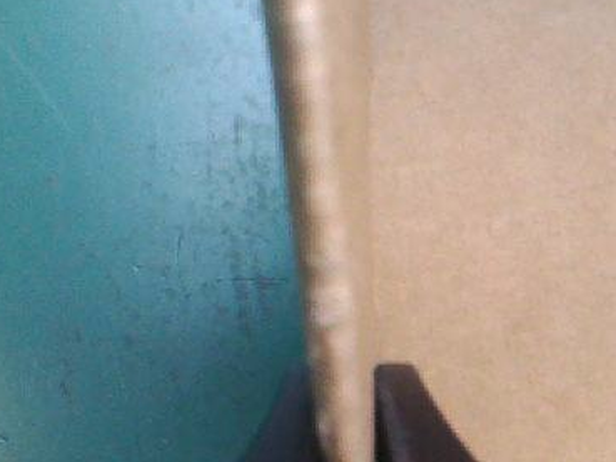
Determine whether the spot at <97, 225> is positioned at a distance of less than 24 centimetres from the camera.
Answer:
no
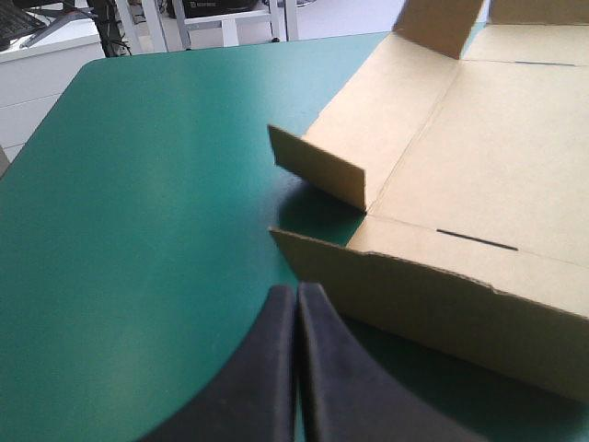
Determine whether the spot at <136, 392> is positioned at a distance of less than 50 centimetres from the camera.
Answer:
yes
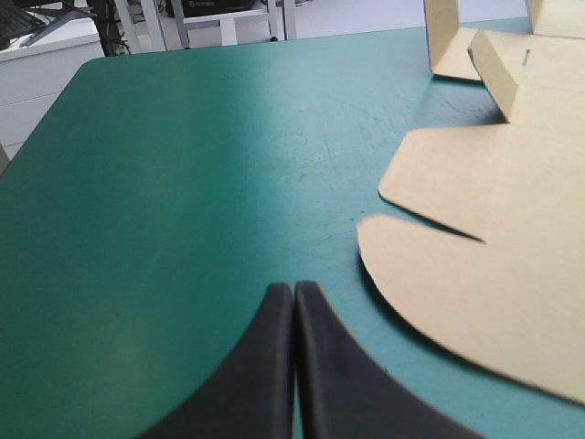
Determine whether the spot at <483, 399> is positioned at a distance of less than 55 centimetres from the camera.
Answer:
yes
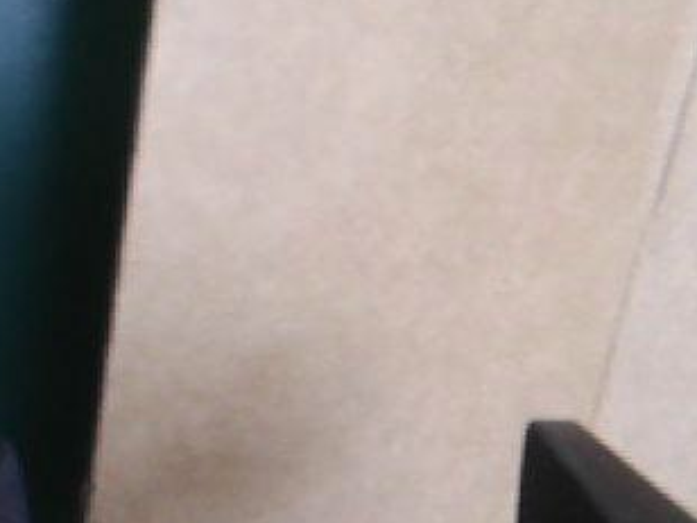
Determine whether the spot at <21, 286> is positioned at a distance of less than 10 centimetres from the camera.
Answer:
no
